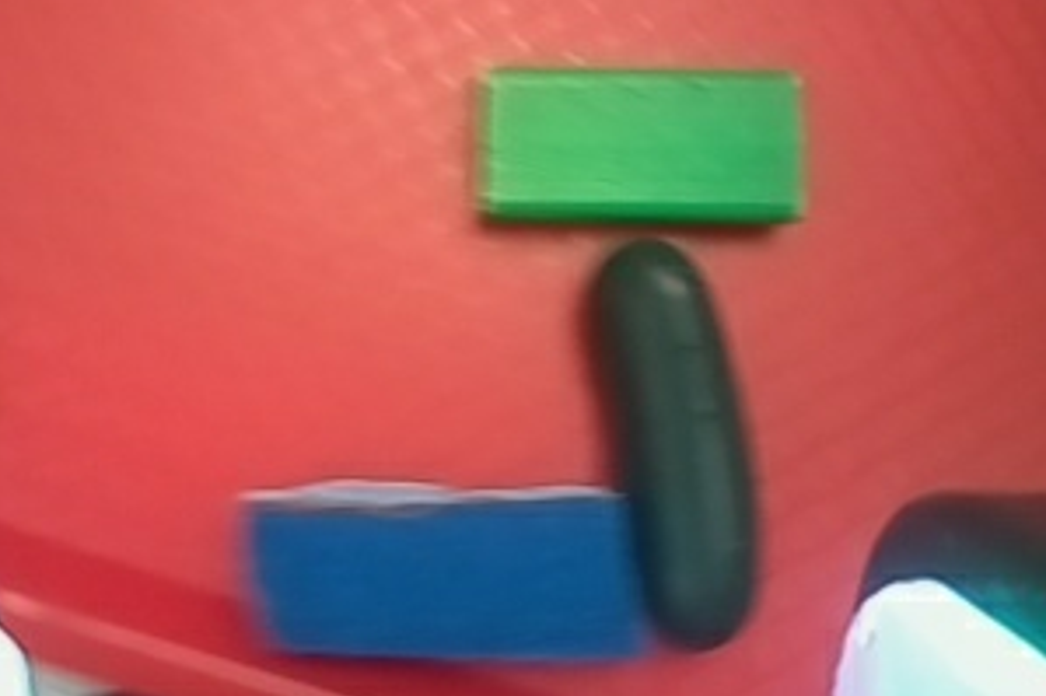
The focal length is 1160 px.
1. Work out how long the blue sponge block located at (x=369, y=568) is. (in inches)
Approximately 2.6 inches.
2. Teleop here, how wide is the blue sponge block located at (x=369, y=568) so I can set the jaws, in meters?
About 0.029 meters, judging by the image.
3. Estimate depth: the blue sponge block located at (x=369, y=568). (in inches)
Looks like 7.9 inches.
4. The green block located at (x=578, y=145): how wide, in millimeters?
Just about 29 millimeters.
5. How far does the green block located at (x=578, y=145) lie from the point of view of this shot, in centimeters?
22.0 centimeters.
